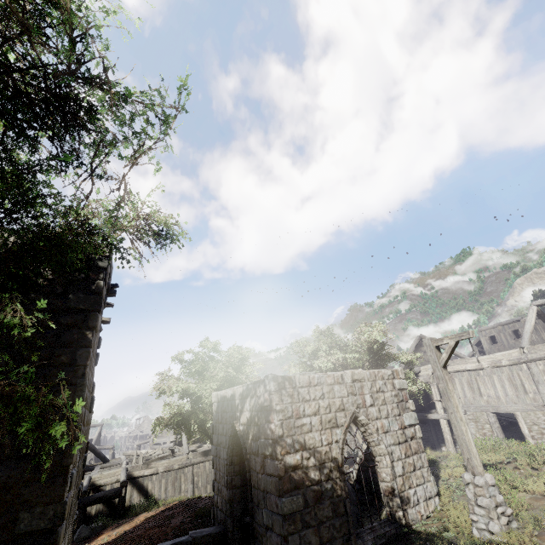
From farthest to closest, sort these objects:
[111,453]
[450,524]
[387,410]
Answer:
1. [111,453]
2. [387,410]
3. [450,524]

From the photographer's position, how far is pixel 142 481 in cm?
2056

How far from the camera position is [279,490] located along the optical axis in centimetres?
714

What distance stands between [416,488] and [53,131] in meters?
12.8

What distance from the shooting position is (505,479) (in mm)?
9219

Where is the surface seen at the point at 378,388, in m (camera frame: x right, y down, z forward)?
(3.91, 4.28, 10.04)

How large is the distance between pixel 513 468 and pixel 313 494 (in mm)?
8743

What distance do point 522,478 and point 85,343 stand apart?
1469 centimetres

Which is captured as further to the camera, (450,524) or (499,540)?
(450,524)

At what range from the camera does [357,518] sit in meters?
9.42

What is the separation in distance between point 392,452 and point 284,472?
4.17 m

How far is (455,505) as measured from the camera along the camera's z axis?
29.7ft

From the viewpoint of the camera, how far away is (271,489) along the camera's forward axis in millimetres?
7367

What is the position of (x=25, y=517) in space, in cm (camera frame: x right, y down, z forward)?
(-445, 440, 490)

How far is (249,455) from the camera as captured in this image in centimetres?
884

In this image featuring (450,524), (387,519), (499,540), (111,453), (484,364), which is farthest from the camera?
(111,453)

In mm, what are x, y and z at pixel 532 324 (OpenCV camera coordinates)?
(17110, 3388, 17922)

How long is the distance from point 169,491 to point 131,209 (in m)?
23.5

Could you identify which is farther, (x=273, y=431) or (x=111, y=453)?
(x=111, y=453)

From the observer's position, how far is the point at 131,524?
14.0m

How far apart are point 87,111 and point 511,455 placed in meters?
16.8

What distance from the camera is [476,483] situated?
22.6 ft

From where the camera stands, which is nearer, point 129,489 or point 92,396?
point 92,396
